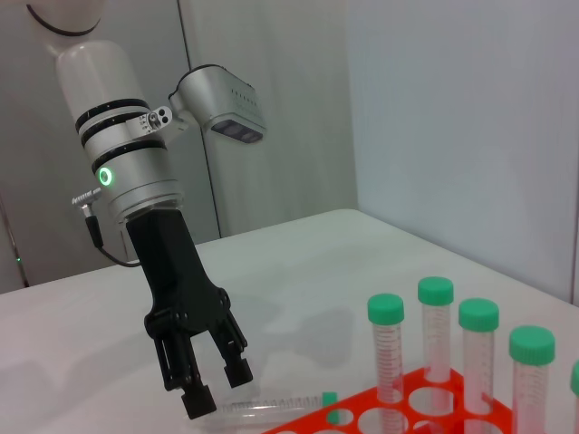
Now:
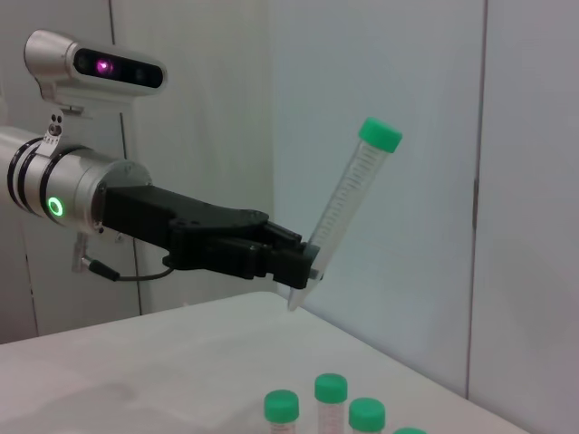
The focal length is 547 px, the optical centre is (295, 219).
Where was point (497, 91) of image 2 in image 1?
out of view
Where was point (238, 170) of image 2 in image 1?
[309, 87]
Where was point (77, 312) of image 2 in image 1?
hidden
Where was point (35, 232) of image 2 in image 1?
hidden
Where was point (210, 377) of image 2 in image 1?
[301, 290]
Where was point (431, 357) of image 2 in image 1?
[531, 263]
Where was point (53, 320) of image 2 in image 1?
hidden
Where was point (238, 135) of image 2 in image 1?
[307, 49]
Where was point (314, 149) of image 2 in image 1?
[394, 51]
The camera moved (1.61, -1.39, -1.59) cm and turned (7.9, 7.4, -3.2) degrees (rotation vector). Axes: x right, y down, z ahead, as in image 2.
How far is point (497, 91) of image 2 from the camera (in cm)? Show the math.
Match in image 1: out of view, so can't triangulate
Depth ≈ 50.8 cm
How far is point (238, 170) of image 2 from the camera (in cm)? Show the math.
Match in image 1: (309, 87)
Lens distortion: small
With the camera's turn undone = (309, 87) rotated by (-7.9, -7.4, 3.2) degrees = (244, 163)
Parallax in y = 163 − 170 = -7 px, too small to triangulate
Depth ≈ 132.2 cm
